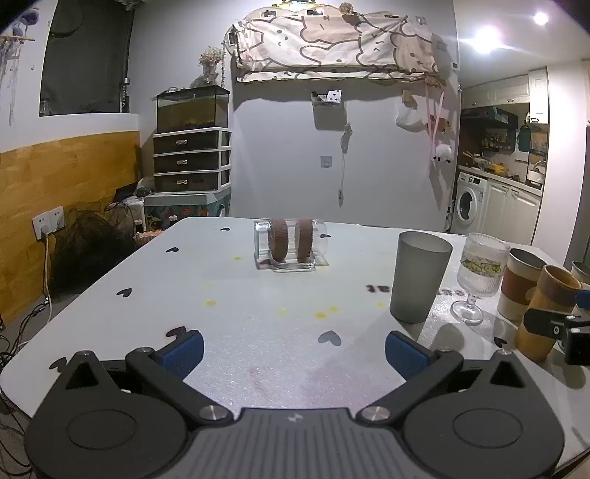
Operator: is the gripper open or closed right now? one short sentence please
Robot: the gripper is open, with a wide gap between its two fingers.
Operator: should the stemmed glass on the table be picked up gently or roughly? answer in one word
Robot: gently
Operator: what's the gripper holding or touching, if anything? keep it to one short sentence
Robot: it isn't holding anything.
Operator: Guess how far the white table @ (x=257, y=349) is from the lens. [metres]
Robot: 0.304 metres
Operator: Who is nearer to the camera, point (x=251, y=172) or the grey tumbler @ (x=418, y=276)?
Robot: the grey tumbler @ (x=418, y=276)
